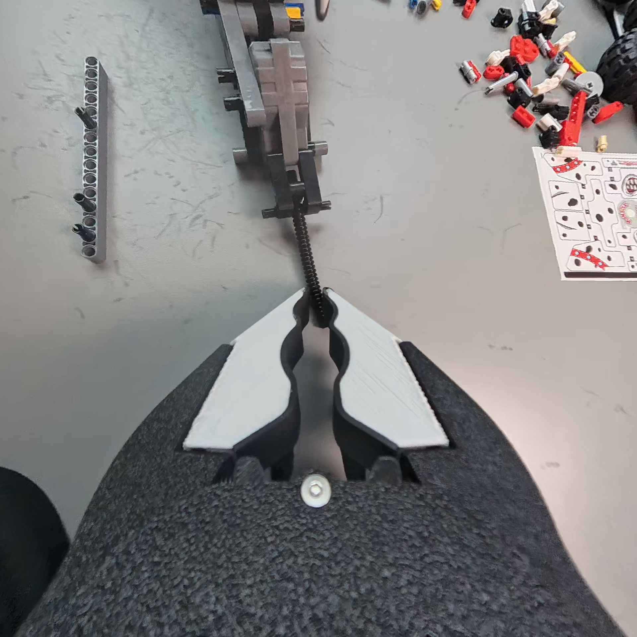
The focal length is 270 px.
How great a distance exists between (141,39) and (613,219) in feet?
1.159

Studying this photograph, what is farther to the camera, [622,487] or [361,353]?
[622,487]

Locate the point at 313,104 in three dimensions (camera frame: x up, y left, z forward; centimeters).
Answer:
(14.3, 0.3, 17.9)

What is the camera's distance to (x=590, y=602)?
1.67 inches

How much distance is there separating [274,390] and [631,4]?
17.27 inches

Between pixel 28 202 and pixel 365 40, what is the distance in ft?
0.789

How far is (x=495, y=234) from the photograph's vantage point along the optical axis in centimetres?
18.6

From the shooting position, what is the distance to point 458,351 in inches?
6.57

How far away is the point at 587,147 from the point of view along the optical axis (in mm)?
214

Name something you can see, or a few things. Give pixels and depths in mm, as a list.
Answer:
- sticker sheet [593,213]: 204 mm
- black tyre [620,69]: 209 mm
- black ribbed spring-like rod [305,248]: 152 mm

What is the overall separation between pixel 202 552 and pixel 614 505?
25.0cm

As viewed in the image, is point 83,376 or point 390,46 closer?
point 83,376

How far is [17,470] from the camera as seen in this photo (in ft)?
0.395

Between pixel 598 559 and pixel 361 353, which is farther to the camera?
pixel 598 559

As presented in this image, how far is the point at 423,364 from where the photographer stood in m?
0.087

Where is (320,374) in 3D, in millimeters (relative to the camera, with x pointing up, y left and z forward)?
(-32, -1, 151)

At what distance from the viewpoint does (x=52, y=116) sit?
0.488ft

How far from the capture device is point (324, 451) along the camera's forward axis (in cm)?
14.4
